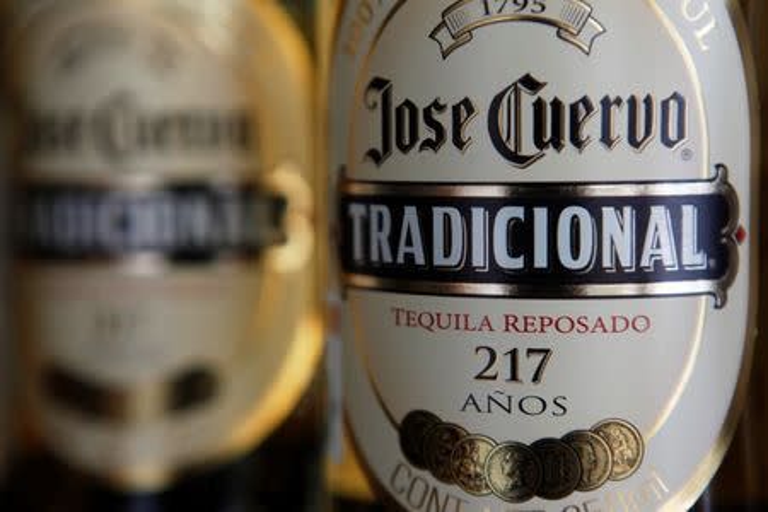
> Depth of the black banner on label at column 541, row 238 from the viewer?
0.371 m
